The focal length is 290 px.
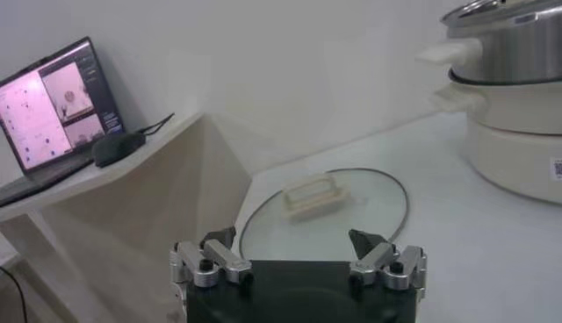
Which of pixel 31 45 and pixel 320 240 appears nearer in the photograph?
pixel 320 240

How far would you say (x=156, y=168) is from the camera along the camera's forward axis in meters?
0.81

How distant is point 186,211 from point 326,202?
0.54 m

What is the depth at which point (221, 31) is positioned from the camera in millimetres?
646

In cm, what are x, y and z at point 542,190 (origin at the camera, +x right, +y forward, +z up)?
(28.4, 31.3, -3.1)

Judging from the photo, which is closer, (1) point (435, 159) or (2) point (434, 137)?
(1) point (435, 159)

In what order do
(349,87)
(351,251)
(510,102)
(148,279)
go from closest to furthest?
(510,102), (351,251), (349,87), (148,279)

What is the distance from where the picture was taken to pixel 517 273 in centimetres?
27.0

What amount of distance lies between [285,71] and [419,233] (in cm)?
45.3

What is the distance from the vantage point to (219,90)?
69.9cm

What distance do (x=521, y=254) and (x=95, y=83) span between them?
0.84 meters

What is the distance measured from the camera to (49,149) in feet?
2.48

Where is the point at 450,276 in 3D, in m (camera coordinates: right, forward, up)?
(0.172, 0.294, -0.117)

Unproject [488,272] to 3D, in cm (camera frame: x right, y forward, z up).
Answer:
(20.3, 28.2, -10.8)

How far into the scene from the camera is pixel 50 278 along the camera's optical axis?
0.92 metres

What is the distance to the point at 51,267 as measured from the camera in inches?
36.47

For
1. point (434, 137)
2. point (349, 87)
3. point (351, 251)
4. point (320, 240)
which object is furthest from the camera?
point (349, 87)

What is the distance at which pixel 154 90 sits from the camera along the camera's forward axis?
0.72 metres

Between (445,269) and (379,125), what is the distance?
1.411 feet

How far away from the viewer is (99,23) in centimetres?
67.3

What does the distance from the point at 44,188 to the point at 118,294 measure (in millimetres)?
707

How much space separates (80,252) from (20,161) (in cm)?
35.6

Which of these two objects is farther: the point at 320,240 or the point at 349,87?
the point at 349,87
